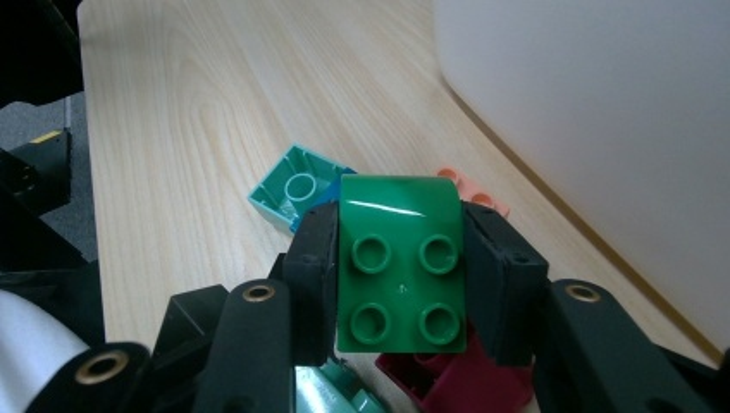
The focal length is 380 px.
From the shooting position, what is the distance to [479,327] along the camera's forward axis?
0.255 feet

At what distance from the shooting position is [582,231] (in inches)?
5.64

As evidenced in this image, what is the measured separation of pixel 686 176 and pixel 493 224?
46 millimetres

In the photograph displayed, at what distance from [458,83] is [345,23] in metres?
0.11

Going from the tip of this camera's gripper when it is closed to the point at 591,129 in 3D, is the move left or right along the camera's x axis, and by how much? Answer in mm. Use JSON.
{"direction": "right", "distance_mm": 55}

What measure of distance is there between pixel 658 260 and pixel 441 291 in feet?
0.24

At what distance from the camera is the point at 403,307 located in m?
0.08

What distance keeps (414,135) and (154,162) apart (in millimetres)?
140

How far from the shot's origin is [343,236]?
0.290 feet

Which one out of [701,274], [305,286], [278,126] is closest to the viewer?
[305,286]

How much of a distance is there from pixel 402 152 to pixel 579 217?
7.9 centimetres

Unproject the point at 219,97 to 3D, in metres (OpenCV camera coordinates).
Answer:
(-0.085, -0.064, 0.219)

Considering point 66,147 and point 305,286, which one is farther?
point 66,147

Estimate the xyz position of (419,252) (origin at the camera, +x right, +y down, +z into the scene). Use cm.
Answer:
(1.3, 1.1, 8.6)

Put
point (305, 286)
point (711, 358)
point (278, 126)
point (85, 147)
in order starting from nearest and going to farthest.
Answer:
1. point (305, 286)
2. point (711, 358)
3. point (278, 126)
4. point (85, 147)

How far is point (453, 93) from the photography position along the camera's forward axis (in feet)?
0.62

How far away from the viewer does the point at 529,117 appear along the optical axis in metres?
0.13

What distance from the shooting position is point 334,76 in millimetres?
211

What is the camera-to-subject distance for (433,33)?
0.705ft

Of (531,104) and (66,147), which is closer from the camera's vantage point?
(531,104)

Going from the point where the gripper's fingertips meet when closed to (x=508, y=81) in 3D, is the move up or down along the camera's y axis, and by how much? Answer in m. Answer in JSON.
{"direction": "up", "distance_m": 0.050}

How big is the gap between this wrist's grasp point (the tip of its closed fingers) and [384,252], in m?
0.03

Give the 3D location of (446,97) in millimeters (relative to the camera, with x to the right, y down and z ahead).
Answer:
(42, -55, 189)

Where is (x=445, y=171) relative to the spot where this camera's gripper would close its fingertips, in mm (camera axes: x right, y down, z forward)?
(22, -20, 30)

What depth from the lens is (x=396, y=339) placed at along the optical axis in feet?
0.26

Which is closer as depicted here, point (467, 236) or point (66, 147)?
point (467, 236)

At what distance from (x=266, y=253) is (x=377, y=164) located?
6.5 centimetres
